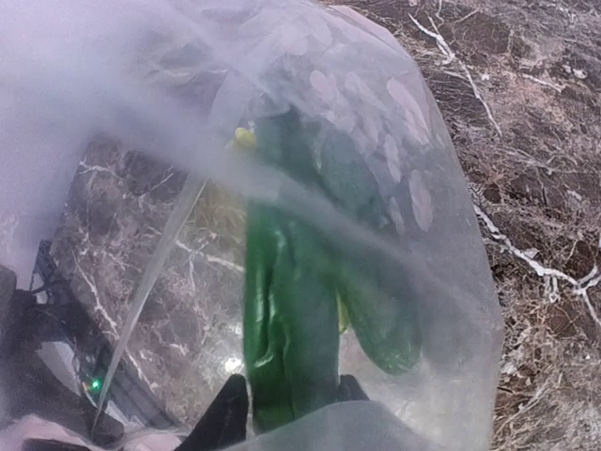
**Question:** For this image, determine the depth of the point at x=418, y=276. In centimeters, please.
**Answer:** 17.1 centimeters.

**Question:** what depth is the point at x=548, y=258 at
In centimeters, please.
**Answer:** 20.5 centimeters.

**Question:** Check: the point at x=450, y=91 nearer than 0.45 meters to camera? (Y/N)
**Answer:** Y.

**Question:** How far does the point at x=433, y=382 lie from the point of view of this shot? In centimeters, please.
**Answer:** 15.8 centimeters.

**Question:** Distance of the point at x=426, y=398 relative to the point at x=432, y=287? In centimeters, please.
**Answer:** 6.7 centimeters.

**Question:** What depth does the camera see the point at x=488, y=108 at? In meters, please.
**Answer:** 0.242 meters.

